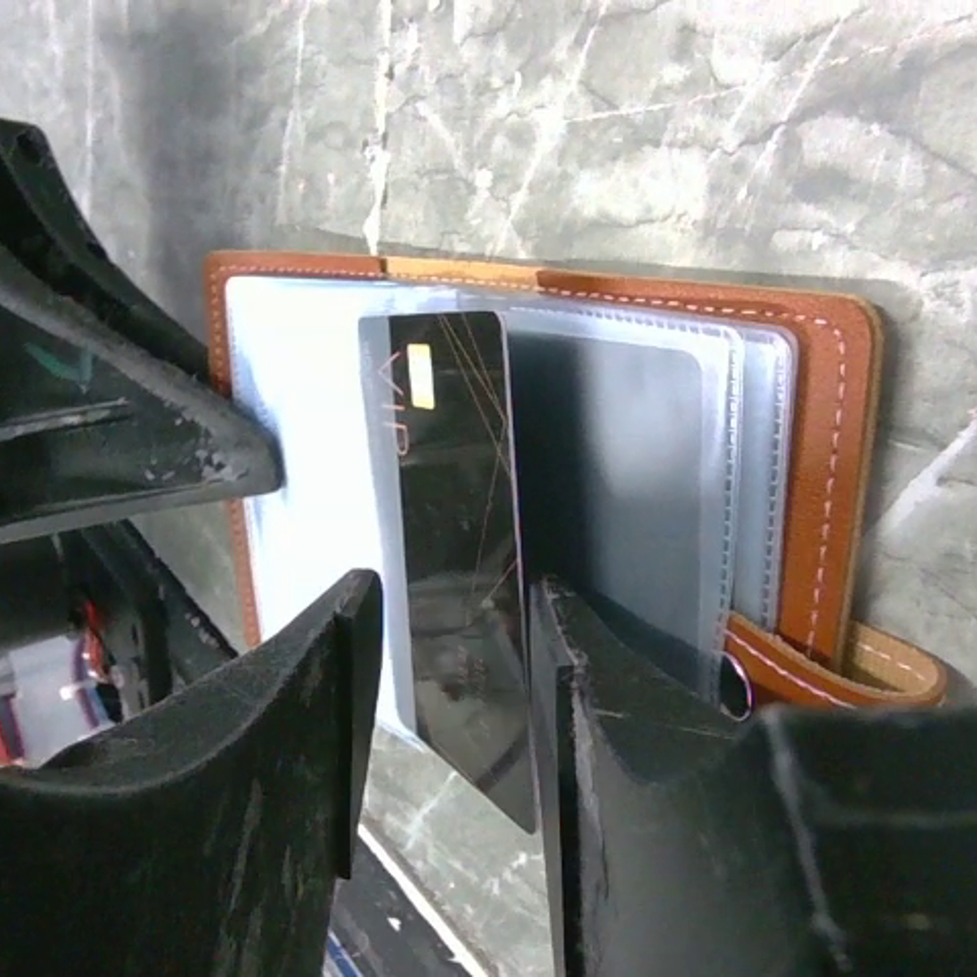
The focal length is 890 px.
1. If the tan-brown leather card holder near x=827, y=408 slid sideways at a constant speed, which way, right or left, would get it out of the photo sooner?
right
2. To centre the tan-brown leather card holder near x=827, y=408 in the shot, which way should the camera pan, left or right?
right
